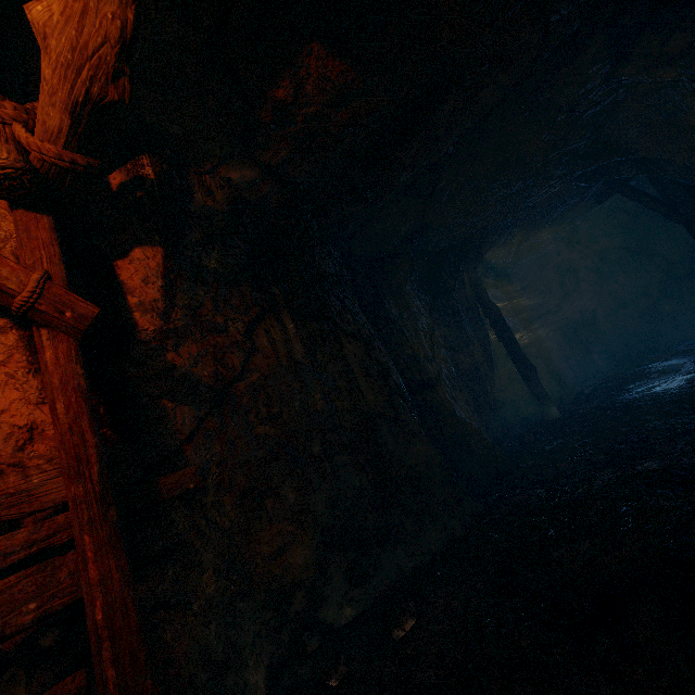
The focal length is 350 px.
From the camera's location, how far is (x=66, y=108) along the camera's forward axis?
1.89m

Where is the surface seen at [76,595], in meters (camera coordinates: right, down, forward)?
(-1.38, 1.26, 1.77)

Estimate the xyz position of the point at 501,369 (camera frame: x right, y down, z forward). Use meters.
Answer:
(4.43, 0.64, 10.02)

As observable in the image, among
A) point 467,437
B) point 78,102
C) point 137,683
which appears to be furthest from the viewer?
point 467,437

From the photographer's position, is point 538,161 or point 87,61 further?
point 538,161

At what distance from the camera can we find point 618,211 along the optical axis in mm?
10812

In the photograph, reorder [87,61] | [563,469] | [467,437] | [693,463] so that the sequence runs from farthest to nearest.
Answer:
[467,437], [563,469], [693,463], [87,61]

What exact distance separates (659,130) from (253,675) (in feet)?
29.7

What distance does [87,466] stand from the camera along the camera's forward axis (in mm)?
1819

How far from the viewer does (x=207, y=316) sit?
137 inches

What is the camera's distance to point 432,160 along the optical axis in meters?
4.86

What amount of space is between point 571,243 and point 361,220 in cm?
942

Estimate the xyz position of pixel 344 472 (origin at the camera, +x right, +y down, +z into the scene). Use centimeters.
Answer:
(-3, 142, 393)

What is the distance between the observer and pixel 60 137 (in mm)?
1998

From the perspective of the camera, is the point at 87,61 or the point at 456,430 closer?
the point at 87,61

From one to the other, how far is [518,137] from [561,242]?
315 inches

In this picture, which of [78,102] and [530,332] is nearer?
[78,102]

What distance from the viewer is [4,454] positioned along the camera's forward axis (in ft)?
6.70

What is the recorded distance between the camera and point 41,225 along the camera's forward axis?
2221 mm

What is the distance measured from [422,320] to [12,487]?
636 centimetres

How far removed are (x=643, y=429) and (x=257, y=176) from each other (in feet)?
19.3

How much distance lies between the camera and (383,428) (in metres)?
4.48

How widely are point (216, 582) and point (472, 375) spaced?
6.80 metres
